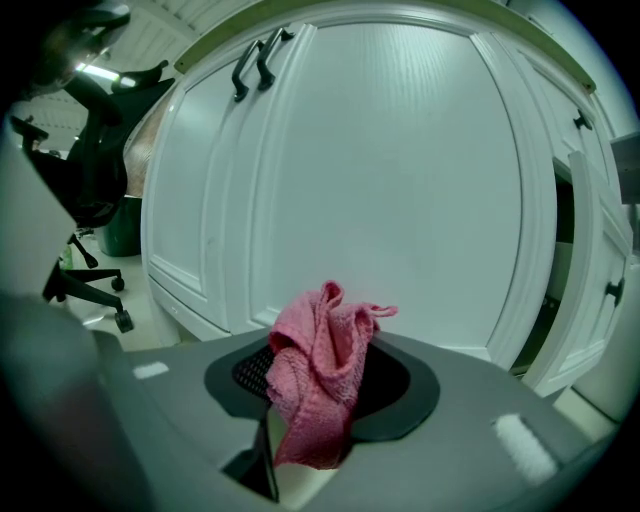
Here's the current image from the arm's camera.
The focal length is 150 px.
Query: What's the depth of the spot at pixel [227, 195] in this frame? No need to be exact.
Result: Depth: 5 in.
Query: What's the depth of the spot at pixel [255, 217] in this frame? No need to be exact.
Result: Depth: 4 in.
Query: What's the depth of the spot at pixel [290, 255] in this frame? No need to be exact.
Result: Depth: 4 in.
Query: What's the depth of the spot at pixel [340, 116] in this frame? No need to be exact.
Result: Depth: 3 in.
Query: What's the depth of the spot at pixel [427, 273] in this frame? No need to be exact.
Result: Depth: 3 in.
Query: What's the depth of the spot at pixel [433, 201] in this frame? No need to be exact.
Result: Depth: 3 in.
